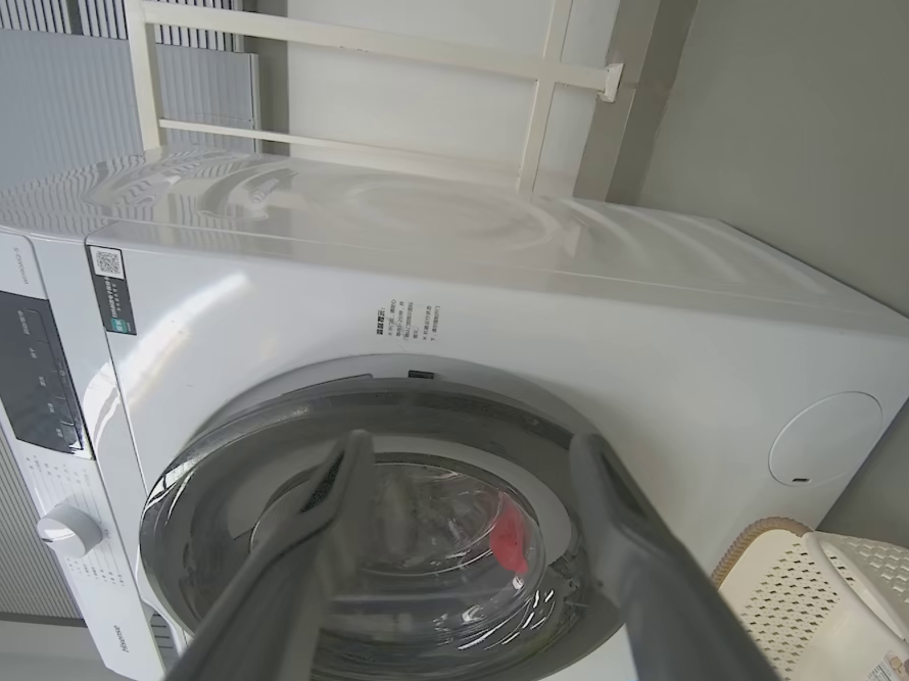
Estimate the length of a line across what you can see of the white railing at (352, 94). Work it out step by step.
Physical span ~ 88.3 cm
Endpoints: (136, 94), (615, 94)
Apparent span = 615 - 136 = 479 px
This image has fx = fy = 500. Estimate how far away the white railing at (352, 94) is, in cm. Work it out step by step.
Distance = focal length * physical span / apparent span = 500 * 88.3 / 479 = 92.2 cm
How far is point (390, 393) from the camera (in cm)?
33.4
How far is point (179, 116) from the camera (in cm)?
94.2
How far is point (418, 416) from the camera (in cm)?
33.8
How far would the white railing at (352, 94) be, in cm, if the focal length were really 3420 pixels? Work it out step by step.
Distance = focal length * physical span / apparent span = 3420 * 88.3 / 479 = 630.5 cm
